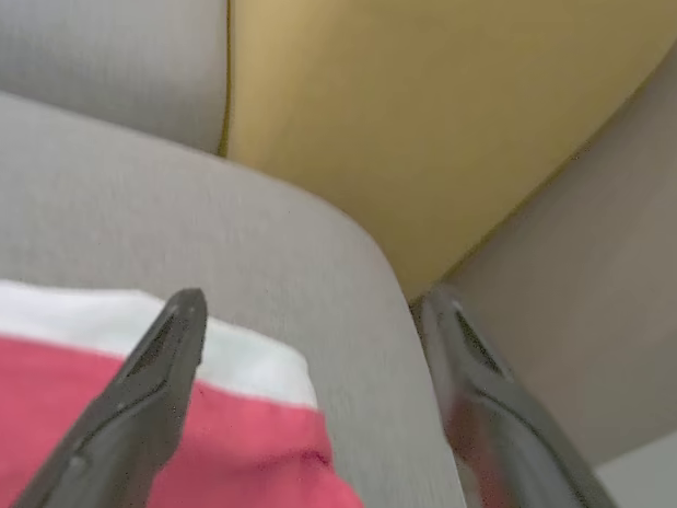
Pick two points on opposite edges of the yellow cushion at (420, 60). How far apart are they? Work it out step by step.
Actual size ≈ 38.4 cm
Opposite edges: (231, 60), (658, 60)
Apparent size = 658 - 231 = 427 px
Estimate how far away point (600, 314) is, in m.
0.49
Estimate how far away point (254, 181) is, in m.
0.43
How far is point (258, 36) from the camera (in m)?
0.50
